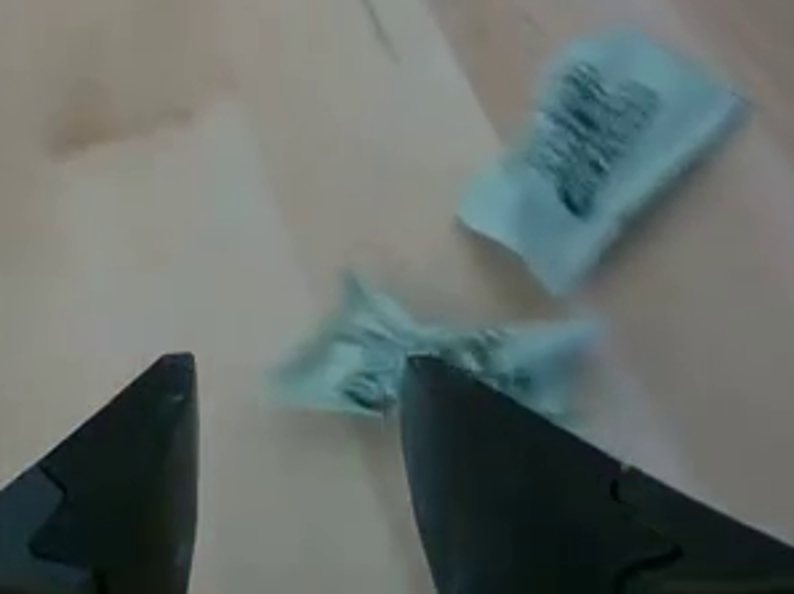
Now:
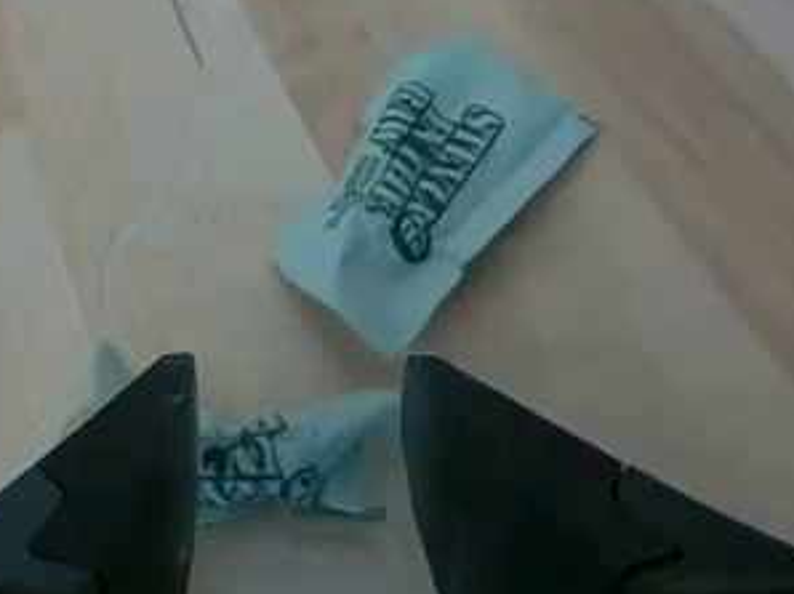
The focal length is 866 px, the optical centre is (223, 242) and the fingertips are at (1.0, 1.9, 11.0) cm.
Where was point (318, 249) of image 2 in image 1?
[496, 202]
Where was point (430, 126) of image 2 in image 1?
[595, 101]
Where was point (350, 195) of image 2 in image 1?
[522, 157]
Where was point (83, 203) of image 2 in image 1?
[294, 162]
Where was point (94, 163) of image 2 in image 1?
[301, 130]
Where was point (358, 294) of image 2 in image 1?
[532, 240]
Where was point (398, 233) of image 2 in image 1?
[565, 191]
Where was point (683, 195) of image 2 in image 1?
out of view
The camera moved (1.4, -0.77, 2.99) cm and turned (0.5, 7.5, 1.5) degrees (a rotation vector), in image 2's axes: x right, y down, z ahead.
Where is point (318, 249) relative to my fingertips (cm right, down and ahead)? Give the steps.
In image 1: (496, 202)
Lens distortion: small
Without the rotation = (496, 202) rotated by (-0.5, -7.5, -1.5) degrees = (375, 205)
Parallax in x = 375 − 318 = 57 px
Pixels from centre = 375 − 223 = 152 px
Depth = (focal length × move right − pixels from centre × move ahead) ÷ parallax = (866 × 1.4 − 152 × 2.99) ÷ 57 = (1212.4 − 454.48) ÷ 57 = 757.92 ÷ 57 = 13.3 cm
Right of the camera = (x − centre x) × depth ÷ focal length = (318 − 223) × 13.3 ÷ 866 = 1.5 cm
Down from the camera = (y − centre y) × depth ÷ focal length = (249 − 242) × 13.3 ÷ 866 = 0.1 cm
From the fingertips = (right, down, depth) − fingertips = (1.5, 0.1, 13.3) − (1.0, 1.9, 11.0) = (0.5, -1.8, 2.3) cm
Would closing now pinch that exact spot? no
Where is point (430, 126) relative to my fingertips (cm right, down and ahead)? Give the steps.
In image 1: (595, 101)
Lens distortion: small, but the shift is too small to rely on once the turn is undone
Estimated depth ≈ 13.7 cm
Right of the camera = (x − centre x) × depth ÷ focal length = (430 − 223) × 13.7 ÷ 866 = 3.3 cm
Down from the camera = (y − centre y) × depth ÷ focal length = (126 − 242) × 13.7 ÷ 866 = -1.8 cm
From the fingertips = (right, down, depth) − fingertips = (3.3, -1.8, 13.7) − (1.0, 1.9, 11.0) = (2.3, -3.7, 2.7) cm
Would closing now pinch that exact spot? no
